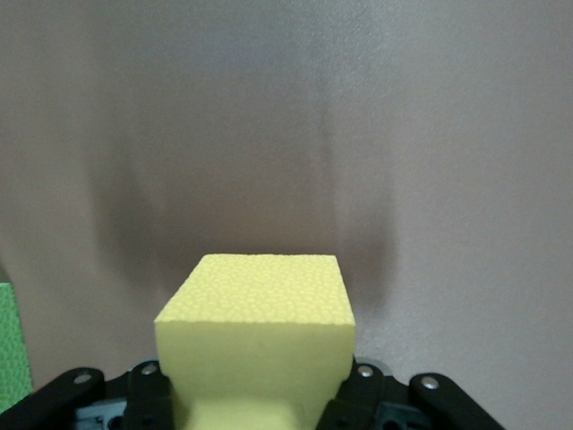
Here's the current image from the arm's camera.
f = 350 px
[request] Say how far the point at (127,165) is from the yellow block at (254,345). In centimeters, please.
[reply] The distance of the point at (127,165) from the yellow block at (254,345) is about 11.4 centimeters.
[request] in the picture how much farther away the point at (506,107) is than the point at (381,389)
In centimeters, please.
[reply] Relative to the camera, the point at (506,107) is deeper than the point at (381,389) by 4.3 centimeters.
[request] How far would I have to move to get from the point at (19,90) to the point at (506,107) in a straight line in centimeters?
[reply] The point at (19,90) and the point at (506,107) sit about 22.7 centimeters from each other.
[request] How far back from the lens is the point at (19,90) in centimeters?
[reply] The point at (19,90) has a depth from the camera of 16.8 centimeters.
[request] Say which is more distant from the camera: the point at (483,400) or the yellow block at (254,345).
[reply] Of the two, the point at (483,400) and the yellow block at (254,345), the farther is the point at (483,400).
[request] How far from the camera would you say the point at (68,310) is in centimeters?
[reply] The point at (68,310) lies at roughly 17.9 centimeters from the camera.
